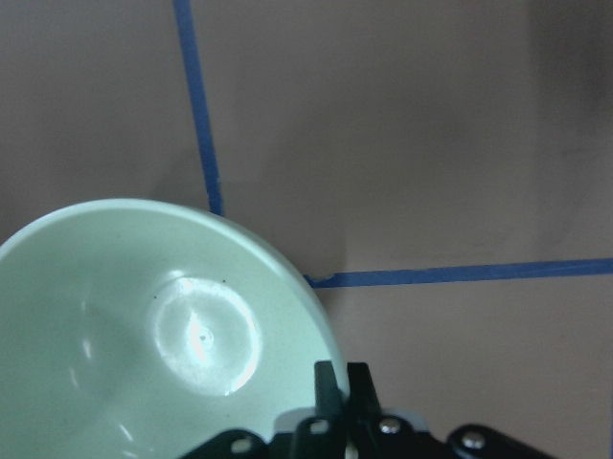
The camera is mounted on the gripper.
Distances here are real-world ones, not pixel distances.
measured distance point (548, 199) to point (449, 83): 8.7 cm.
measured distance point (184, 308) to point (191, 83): 13.8 cm.
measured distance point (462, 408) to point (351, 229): 14.5 cm.
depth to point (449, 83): 24.7 cm.
